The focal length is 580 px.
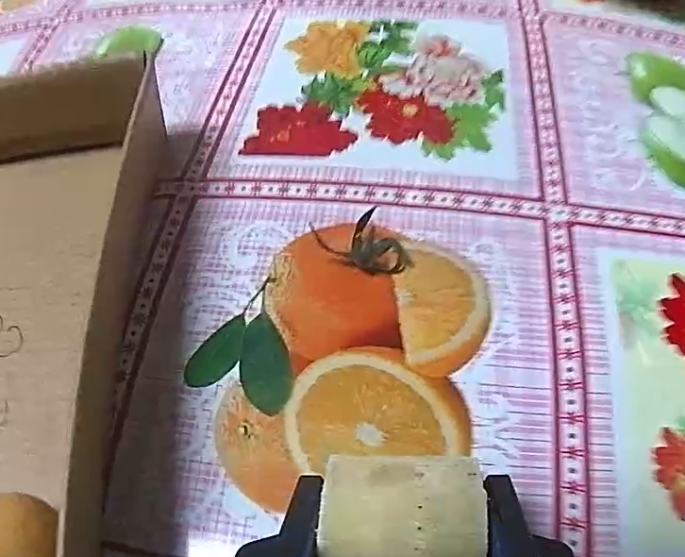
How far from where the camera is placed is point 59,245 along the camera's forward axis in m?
0.18

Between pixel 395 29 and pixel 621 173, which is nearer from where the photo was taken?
pixel 621 173

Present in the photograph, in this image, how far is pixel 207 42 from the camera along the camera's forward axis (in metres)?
0.25

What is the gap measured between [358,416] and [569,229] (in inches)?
3.56

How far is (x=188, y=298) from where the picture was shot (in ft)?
0.56

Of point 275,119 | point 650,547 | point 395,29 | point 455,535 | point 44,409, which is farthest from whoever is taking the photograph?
point 395,29

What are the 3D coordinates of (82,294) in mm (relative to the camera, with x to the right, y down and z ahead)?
(-81, 3, 169)

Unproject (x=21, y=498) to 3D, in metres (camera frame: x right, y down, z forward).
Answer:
(-0.077, 0.049, 0.114)

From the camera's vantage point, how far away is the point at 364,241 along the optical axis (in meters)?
0.18

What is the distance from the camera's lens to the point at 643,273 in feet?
0.54

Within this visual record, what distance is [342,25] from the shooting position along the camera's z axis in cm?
24.6

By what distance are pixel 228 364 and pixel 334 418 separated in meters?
0.03

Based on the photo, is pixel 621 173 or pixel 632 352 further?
pixel 621 173

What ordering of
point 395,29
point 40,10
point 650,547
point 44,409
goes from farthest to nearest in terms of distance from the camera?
point 40,10 → point 395,29 → point 44,409 → point 650,547

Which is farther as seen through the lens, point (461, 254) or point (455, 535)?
point (461, 254)

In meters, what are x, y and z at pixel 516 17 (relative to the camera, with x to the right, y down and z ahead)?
(0.078, -0.125, 0.246)

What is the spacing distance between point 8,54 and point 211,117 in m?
0.16

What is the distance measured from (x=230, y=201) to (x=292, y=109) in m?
0.05

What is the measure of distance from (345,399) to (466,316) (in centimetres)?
4.1

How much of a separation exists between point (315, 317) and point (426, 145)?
0.08 meters

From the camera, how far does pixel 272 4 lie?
263 mm

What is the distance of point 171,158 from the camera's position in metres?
0.21

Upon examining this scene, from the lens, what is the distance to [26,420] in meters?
0.14
